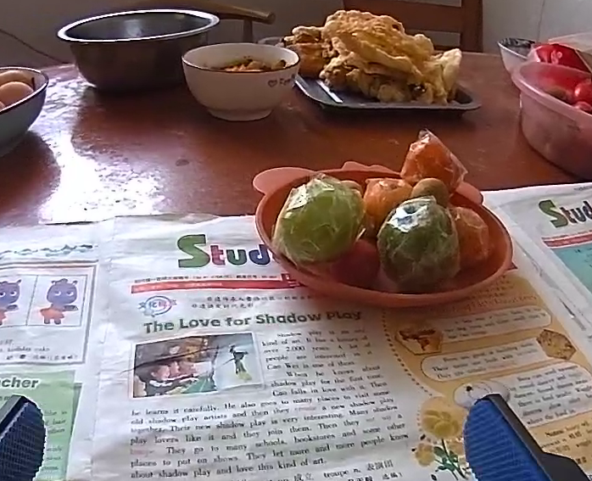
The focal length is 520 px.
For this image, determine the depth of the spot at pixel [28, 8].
105.7 centimeters
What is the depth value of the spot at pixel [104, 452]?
19.4 centimeters
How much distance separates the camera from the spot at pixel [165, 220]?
33.3 centimeters
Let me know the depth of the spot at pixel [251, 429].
21.2 centimeters
